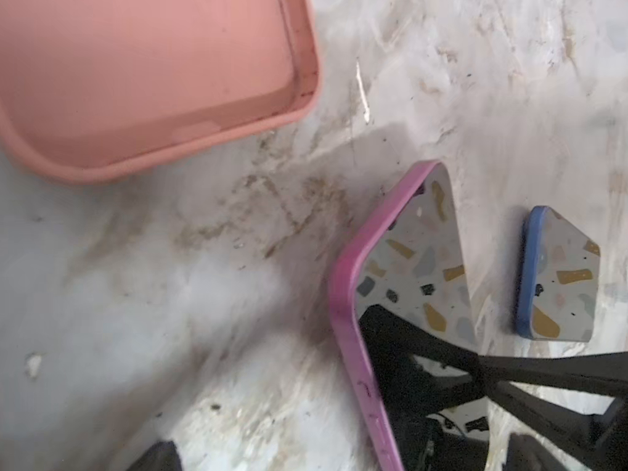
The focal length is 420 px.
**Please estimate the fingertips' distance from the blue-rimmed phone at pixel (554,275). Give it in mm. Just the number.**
200

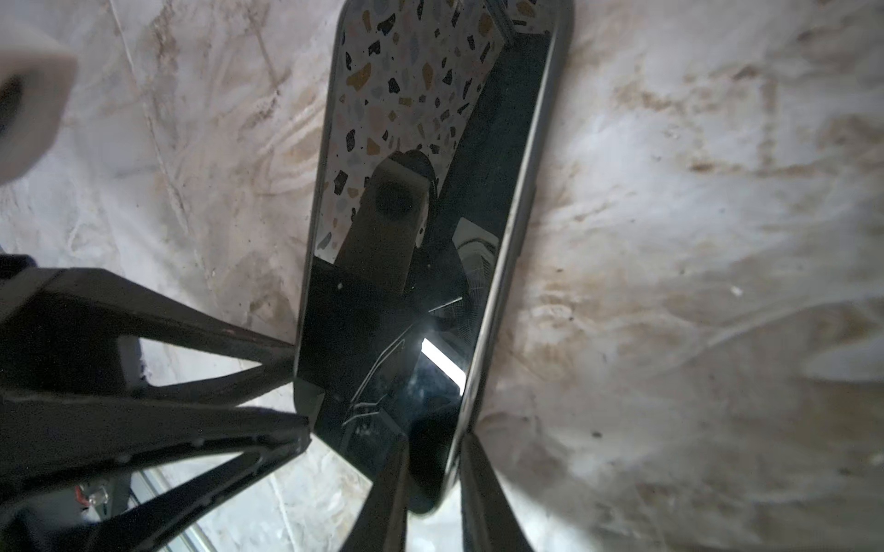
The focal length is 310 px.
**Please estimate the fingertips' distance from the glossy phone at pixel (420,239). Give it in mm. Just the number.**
60

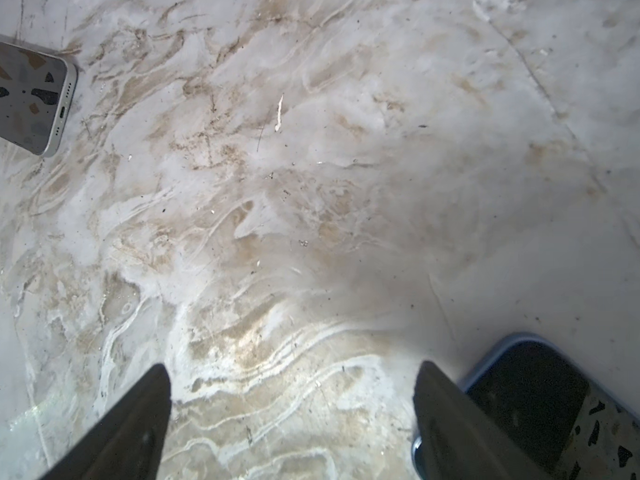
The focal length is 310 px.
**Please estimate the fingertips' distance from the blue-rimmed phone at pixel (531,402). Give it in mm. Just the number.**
90

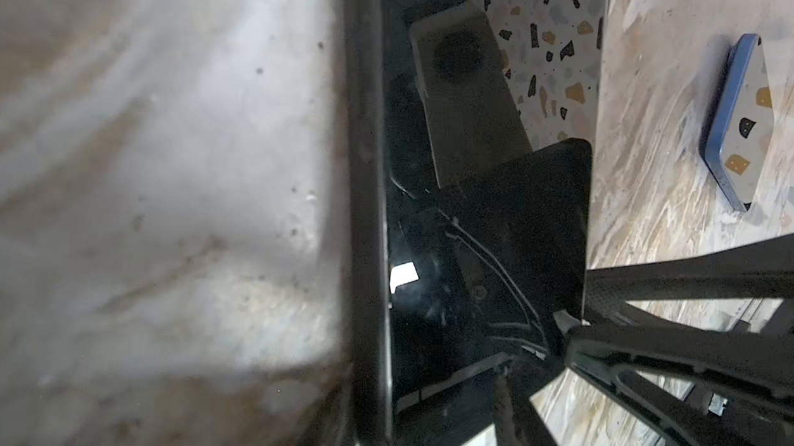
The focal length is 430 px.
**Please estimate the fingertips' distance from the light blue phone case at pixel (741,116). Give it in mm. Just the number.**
252

